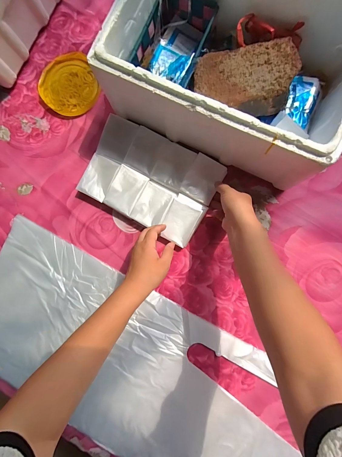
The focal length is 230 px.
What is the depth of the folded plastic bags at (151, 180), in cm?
45.2
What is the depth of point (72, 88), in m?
0.498
